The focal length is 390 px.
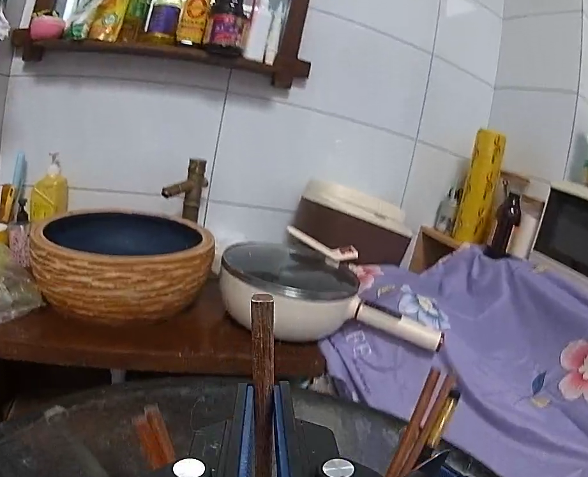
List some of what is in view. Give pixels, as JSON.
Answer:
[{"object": "dark chopstick", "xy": [262, 374]}]

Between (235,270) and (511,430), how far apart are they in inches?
23.83

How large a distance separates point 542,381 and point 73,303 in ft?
3.068

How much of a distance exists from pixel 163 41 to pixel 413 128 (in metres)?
0.767

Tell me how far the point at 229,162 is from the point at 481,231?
0.759m

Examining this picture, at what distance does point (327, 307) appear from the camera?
2.275 feet

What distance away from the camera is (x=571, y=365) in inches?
25.27

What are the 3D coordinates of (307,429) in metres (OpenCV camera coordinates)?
(0.004, 0.049, 0.093)

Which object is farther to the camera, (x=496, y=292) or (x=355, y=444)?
(x=496, y=292)

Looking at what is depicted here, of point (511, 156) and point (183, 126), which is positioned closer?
point (183, 126)

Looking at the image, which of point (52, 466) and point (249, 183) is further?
point (249, 183)

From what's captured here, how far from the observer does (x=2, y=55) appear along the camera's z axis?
0.683 m

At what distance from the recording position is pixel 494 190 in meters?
1.076

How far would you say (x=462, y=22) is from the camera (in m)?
1.106

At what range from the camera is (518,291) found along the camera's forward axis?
2.779 ft

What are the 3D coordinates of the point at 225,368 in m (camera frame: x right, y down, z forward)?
(-0.117, 0.222, 0.635)

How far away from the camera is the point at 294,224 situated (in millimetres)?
1032

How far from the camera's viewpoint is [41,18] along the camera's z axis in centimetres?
67.3
